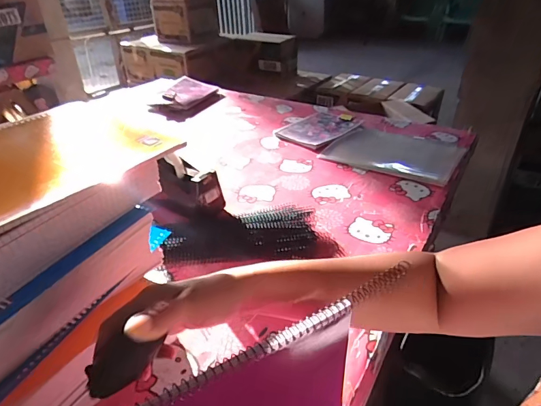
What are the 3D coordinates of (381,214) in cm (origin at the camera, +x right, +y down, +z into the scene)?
(22.1, 2.2, 77.9)

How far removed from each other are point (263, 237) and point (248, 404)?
1.028ft

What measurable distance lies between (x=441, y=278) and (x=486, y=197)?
6.269ft

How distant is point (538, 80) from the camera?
6.900 ft

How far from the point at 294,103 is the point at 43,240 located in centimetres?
110.5

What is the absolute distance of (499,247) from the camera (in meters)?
0.341

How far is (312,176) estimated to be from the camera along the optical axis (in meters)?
0.907

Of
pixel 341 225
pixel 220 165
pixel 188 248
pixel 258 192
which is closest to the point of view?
pixel 188 248

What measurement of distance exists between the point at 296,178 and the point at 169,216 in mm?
300

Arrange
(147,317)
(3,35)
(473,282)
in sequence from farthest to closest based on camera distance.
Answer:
(3,35) → (473,282) → (147,317)

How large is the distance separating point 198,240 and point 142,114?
78.7 cm

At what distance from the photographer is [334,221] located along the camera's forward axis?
76.4 centimetres

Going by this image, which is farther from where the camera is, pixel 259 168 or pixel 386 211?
pixel 259 168

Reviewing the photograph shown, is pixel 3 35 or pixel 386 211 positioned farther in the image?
pixel 3 35

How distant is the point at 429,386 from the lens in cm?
99.6

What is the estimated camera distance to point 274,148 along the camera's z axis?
104.5 centimetres

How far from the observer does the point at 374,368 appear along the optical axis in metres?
0.546

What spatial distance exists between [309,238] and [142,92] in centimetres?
101.8

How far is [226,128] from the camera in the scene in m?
1.176

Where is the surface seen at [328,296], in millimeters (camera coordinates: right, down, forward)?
(52, 84, 351)

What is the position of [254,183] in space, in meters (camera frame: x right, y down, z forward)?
(-0.037, -0.045, 0.909)

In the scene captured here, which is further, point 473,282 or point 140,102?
point 140,102

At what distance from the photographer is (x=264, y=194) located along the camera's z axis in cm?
84.7
